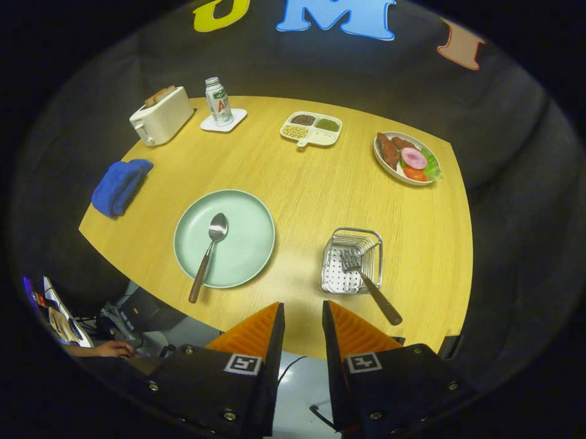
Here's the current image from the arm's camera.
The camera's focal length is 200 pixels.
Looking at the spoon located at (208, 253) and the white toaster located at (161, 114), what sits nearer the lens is the spoon.
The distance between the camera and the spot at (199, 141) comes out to 0.53 metres.
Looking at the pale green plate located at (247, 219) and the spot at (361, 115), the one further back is the spot at (361, 115).
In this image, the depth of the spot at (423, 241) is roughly 0.36 metres.
